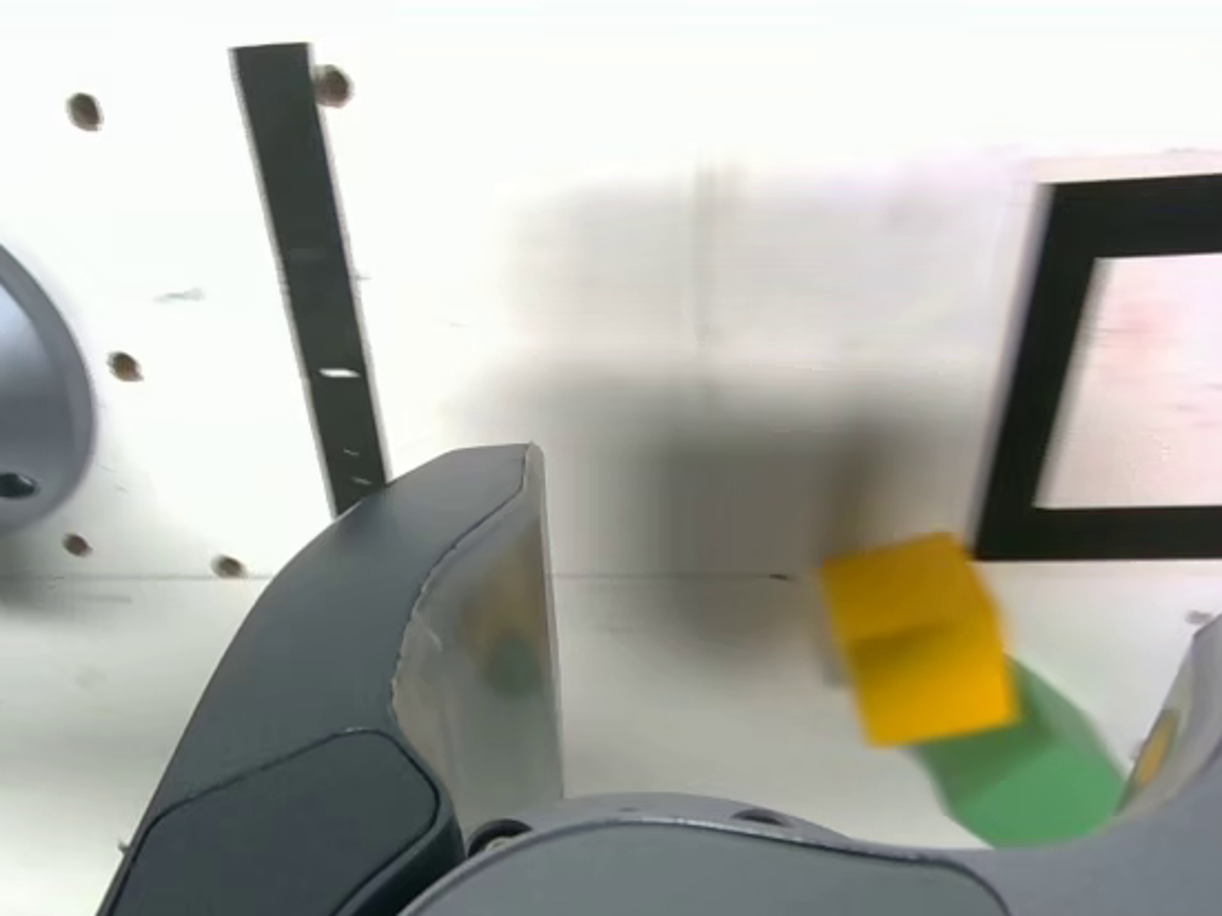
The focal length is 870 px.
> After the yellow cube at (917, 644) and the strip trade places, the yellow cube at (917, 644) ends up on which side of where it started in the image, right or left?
left
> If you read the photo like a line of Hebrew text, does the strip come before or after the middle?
after
